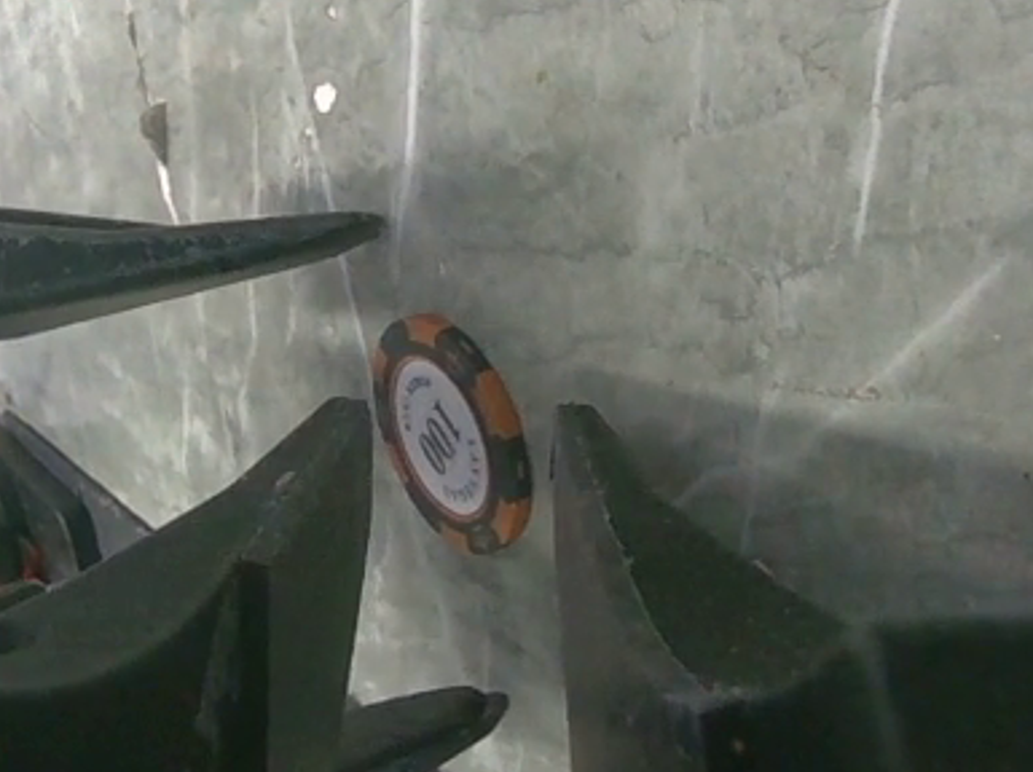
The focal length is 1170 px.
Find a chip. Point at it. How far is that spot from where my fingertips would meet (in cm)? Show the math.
Where the fingertips would meet: at (456, 422), depth: about 14.9 cm
Chip: at (444, 400), depth: about 18.5 cm
Ahead = object depth - fingertip depth = 18.5 - 14.9 = 3.6 cm
Right of the fingertips: about -0.3 cm
Down from the fingertips: about 0.1 cm
Straight-line distance = sqrt(ahead^2 + right^2 + down^2) = sqrt(3.6^2 + (-0.3)^2 + 0.1^2) = 3.6 cm
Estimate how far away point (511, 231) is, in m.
0.160
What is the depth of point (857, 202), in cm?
11.2
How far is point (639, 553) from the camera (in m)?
0.092
